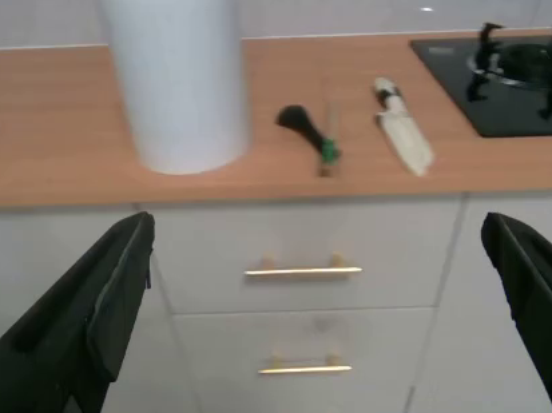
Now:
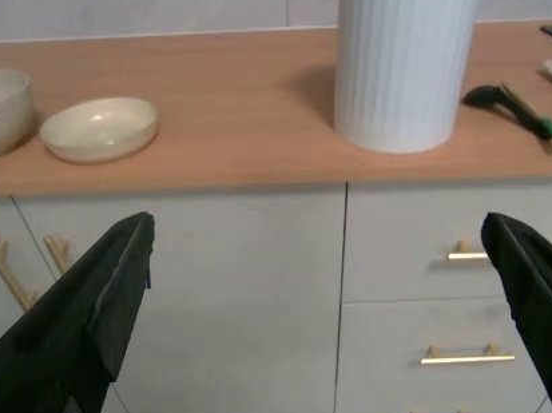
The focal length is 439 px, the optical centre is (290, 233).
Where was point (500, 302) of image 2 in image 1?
[326, 315]
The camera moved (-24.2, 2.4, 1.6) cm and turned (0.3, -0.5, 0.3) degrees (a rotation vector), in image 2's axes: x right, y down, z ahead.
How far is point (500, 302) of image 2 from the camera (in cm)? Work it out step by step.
Match in image 1: (326, 315)
Lens distortion: small
With the camera's turn undone = (326, 315) rotated by (-0.3, 0.5, -0.3) degrees = (330, 317)
Parallax in x = 330 - 500 = -170 px
Pixels from centre = 330 - 290 = 40 px
Depth = (focal length * move right - pixels from centre * move ahead) / parallax = (439 * (-24.2) - 40 * 1.6) / (-170) = (-10623.8 - 64) / (-170) = -10687.8 / (-170) = 62.9 cm
